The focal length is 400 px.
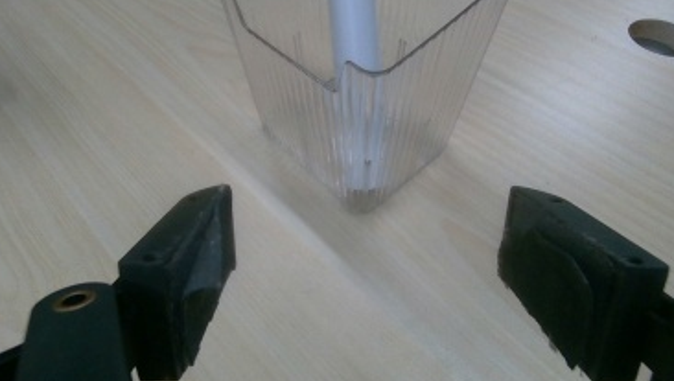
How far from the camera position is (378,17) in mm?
239

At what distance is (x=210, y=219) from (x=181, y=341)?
2.5cm

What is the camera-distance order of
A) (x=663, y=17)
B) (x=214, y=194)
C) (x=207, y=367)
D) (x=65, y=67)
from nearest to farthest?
(x=214, y=194), (x=207, y=367), (x=65, y=67), (x=663, y=17)

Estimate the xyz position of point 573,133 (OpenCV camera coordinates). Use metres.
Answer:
(0.157, -0.038, 0.266)

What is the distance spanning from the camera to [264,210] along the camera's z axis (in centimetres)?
23.5

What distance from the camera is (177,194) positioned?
24.2 centimetres

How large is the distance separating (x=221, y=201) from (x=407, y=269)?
145mm

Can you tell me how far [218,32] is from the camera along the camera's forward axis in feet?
1.086

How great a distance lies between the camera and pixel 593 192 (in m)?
0.241

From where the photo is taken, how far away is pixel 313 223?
230 millimetres

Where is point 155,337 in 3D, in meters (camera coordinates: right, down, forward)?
(-0.031, 0.025, 0.067)

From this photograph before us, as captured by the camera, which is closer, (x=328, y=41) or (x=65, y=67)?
(x=328, y=41)

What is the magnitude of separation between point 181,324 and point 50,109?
292 mm

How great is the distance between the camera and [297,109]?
20.2cm

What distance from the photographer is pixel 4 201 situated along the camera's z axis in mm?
240

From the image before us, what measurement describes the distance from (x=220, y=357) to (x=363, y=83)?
14.3 centimetres

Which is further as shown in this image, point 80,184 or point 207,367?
point 80,184

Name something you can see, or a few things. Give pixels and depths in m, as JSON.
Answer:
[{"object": "holder", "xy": [365, 98], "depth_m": 0.150}, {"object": "toothbrush handle", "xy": [354, 15], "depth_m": 0.197}]
